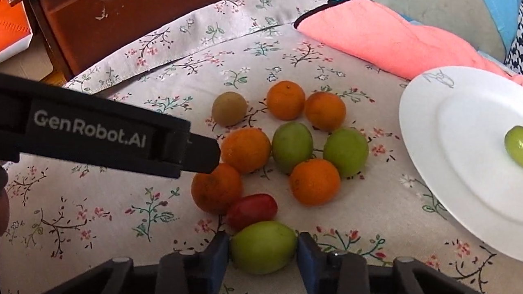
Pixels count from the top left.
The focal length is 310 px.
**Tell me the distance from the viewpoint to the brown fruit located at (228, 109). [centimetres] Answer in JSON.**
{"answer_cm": 23.3}

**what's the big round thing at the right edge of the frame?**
It's a white plate, partly cut off by the frame edge.

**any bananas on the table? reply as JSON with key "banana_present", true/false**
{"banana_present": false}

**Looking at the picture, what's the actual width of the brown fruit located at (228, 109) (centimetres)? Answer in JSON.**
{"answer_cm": 2.8}

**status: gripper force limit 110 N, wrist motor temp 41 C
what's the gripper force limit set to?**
The gripper force limit is 110 N.

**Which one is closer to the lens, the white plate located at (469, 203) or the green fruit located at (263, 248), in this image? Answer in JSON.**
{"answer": "green fruit"}

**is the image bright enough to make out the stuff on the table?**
Yes, the scene is bright enough to see the items on the table clearly.

